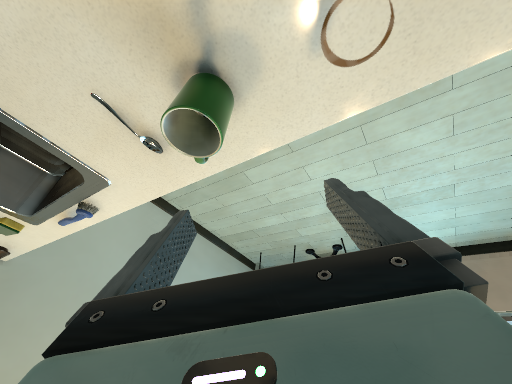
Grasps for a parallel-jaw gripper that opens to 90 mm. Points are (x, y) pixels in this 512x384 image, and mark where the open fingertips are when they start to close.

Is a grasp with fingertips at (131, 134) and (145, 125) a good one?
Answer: Yes

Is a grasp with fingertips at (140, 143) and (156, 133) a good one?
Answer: Yes

